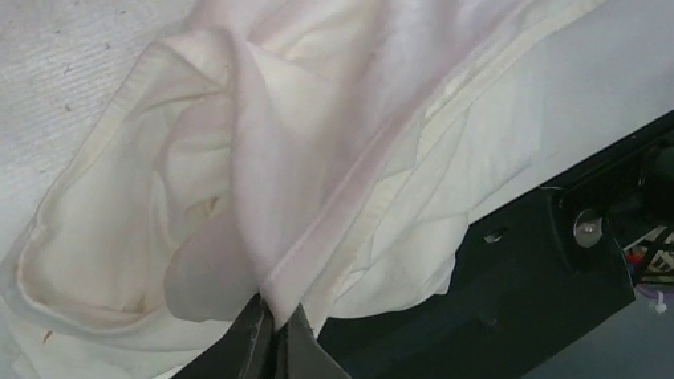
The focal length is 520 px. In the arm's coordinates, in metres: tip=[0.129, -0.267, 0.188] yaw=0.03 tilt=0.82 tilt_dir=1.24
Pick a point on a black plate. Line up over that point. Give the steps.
Black plate: at (511, 297)
Where the gripper would land: (189, 244)
Gap right in the image ≈ 0.240 m
Gap up in the image ≈ -0.049 m
Image right, in the arm's axes = (cos(yaw), sin(yaw)) = (cos(0.03), sin(0.03)) = (1.000, 0.030)
Image up, in the arm's axes = (-sin(yaw), cos(yaw)) = (-0.030, 1.000)
Move = gap right × image right + gap up × image up = 0.240 × (1.000, 0.030) + (-0.049) × (-0.030, 1.000) = (0.241, -0.042) m
Target = tip + move = (0.129, -0.267) + (0.241, -0.042) = (0.370, -0.309) m
Distance to move = √(0.241² + (-0.042)²) = 0.245 m
Lined up already (within 0.02 m)? 0.245 ≥ 0.02, so no
